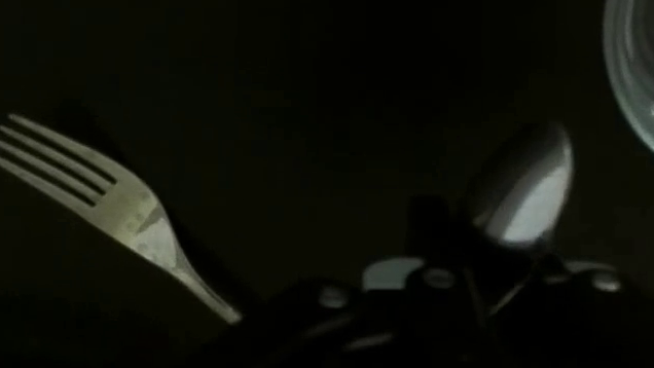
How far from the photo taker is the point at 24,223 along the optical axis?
24.6 cm

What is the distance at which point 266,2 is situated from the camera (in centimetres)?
22.1

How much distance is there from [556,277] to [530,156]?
32 millimetres

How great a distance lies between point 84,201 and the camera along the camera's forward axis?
9.50 inches

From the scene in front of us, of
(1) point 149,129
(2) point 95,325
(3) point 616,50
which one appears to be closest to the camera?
(3) point 616,50

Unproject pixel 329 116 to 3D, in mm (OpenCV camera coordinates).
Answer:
(1, -21, 232)

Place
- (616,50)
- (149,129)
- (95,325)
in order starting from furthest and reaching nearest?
1. (95,325)
2. (149,129)
3. (616,50)

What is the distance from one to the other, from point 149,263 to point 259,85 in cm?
7.1

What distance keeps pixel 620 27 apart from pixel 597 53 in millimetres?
12

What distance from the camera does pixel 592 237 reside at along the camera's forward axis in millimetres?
243

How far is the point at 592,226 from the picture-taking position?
0.242 m

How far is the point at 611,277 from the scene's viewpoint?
13.2cm

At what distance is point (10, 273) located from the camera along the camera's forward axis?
252 millimetres

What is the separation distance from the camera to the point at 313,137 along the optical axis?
0.234m

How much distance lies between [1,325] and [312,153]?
0.123 metres

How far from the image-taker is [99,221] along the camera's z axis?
242 millimetres

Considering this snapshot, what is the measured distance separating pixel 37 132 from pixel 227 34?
0.068 metres

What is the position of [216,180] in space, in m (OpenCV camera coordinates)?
(-0.035, -0.001, 0.240)

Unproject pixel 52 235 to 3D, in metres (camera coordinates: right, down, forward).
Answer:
(-0.090, 0.017, 0.247)

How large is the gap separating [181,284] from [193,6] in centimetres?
9.1

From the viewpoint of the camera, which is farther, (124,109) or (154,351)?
(154,351)

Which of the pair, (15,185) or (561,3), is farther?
(15,185)
